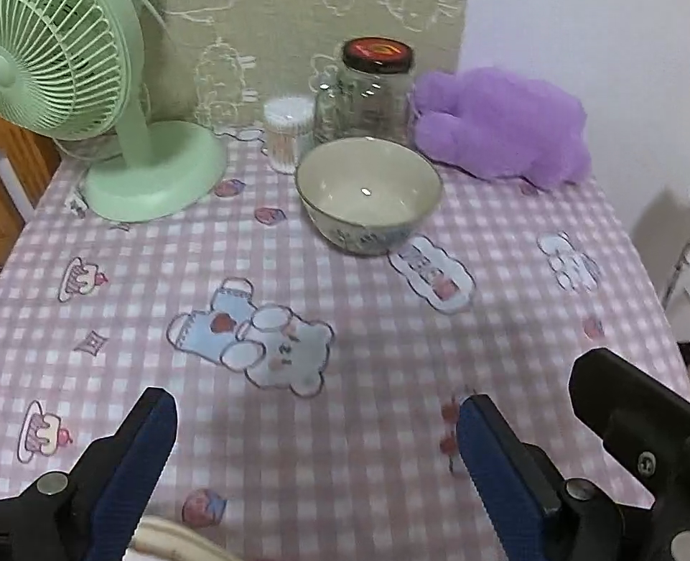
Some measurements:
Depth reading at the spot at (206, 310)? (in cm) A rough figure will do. 36 cm
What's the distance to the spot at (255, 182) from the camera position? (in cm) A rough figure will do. 47 cm
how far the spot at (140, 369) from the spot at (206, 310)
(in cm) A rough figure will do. 8 cm
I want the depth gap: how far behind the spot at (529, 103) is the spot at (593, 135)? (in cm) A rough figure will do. 11 cm
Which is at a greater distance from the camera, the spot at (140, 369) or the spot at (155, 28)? the spot at (155, 28)
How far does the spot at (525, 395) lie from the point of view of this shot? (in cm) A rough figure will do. 33 cm
